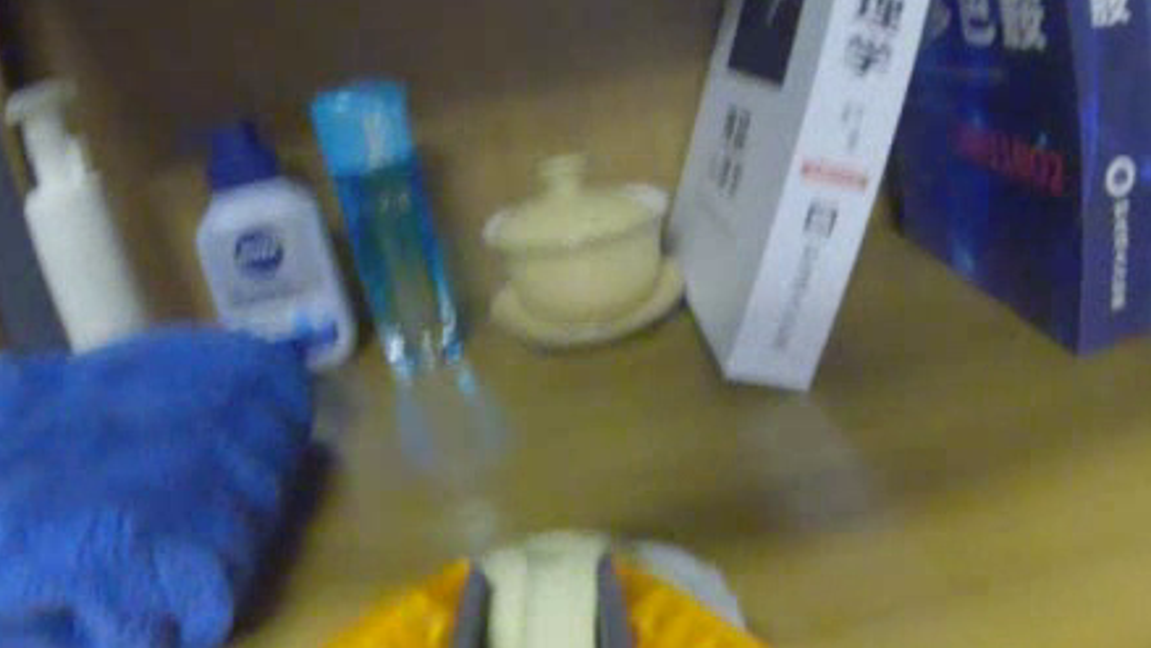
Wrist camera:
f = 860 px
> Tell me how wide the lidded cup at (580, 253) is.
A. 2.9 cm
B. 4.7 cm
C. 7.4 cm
C
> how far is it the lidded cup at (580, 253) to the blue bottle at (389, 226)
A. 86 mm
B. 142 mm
A
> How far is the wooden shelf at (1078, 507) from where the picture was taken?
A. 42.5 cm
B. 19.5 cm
B
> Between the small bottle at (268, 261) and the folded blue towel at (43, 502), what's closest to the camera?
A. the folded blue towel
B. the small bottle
A
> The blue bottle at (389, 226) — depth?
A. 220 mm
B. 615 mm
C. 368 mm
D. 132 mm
C
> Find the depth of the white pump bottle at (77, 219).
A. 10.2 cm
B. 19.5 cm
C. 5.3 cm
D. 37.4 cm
D
